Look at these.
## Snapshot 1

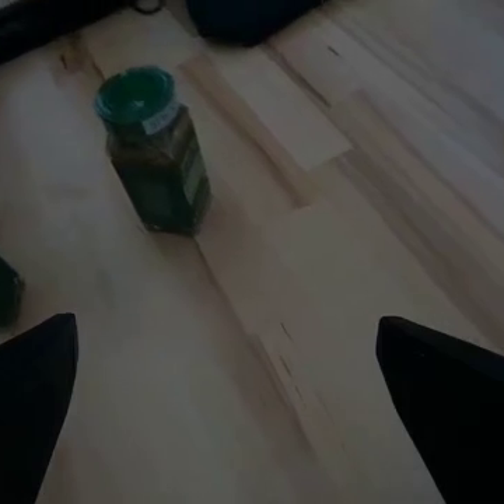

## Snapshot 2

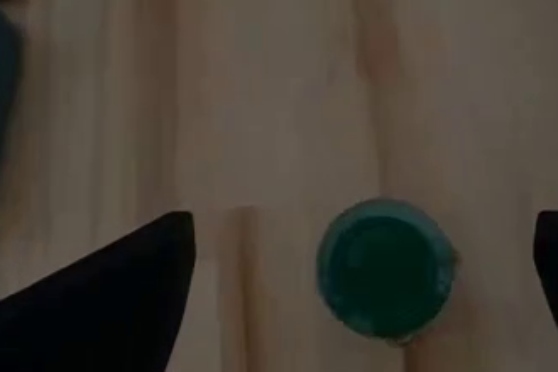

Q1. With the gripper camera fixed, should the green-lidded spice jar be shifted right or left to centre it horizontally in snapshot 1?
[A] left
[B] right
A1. B

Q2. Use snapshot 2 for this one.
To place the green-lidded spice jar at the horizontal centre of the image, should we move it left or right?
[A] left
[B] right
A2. A

